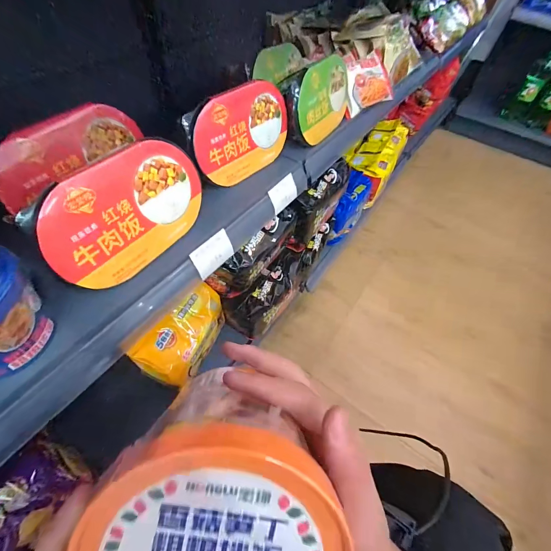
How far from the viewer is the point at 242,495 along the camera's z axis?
0.12m

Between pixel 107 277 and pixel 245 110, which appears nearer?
pixel 107 277

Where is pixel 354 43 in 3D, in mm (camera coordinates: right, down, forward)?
(203, -595, 744)

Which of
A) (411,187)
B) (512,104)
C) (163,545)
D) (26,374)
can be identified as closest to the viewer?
(163,545)

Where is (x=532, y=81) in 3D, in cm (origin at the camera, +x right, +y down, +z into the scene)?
(141.1, -106.6, 159.1)

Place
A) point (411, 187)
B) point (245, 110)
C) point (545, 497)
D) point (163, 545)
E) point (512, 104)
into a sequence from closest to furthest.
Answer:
1. point (163, 545)
2. point (245, 110)
3. point (545, 497)
4. point (411, 187)
5. point (512, 104)

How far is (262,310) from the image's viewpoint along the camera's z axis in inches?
24.96

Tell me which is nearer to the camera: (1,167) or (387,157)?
(1,167)

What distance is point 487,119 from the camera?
6.395ft

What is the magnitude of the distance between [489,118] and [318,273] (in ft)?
6.42

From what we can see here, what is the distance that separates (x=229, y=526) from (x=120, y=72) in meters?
0.51

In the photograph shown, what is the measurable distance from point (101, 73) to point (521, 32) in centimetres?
235.6

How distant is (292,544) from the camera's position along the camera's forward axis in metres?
0.12

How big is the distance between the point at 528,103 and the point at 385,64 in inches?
64.53

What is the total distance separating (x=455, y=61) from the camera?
4.358 ft

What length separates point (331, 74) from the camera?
1.875 ft

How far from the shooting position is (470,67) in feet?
6.45

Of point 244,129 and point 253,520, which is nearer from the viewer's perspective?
point 253,520

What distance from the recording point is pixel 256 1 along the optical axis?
47.3 cm

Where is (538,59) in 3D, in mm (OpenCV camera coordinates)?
(1466, -1206, 1618)

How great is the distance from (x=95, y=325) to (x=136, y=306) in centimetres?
4.8

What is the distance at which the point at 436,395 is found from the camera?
934mm

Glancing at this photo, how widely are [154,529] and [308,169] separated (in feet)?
1.86
